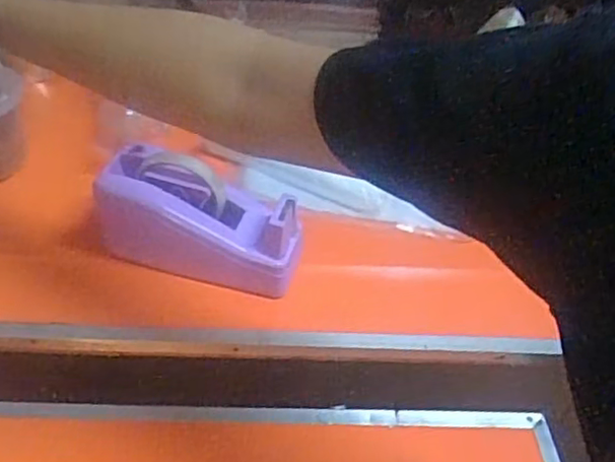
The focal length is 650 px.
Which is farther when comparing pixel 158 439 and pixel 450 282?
pixel 450 282

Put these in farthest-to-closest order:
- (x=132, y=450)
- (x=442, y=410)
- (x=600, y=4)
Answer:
1. (x=600, y=4)
2. (x=442, y=410)
3. (x=132, y=450)

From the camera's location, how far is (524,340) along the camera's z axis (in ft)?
2.034

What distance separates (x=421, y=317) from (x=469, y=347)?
0.072 meters

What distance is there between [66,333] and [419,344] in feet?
1.056

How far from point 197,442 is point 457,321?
0.286 meters

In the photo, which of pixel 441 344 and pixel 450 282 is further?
pixel 450 282

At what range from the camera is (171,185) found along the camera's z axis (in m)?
0.595

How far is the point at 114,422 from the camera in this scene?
616 millimetres

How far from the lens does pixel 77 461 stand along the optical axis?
1.918 feet

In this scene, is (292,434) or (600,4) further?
(600,4)

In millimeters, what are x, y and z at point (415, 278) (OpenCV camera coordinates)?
(110, 49, 675)

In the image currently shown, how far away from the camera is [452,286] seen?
2.218 feet

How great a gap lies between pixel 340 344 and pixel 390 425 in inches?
4.33

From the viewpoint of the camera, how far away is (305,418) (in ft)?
2.108

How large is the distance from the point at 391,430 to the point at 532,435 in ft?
0.447

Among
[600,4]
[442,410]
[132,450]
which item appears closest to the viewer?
[132,450]

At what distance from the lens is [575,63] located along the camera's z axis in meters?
0.899

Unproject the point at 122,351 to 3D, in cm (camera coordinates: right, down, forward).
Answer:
(-16.9, 11.0, 58.5)

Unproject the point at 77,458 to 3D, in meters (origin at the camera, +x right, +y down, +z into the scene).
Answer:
(-0.211, 0.209, 0.586)

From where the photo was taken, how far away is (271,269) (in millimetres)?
603

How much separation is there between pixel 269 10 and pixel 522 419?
63.0 centimetres

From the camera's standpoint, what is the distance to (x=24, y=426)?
1.987 ft
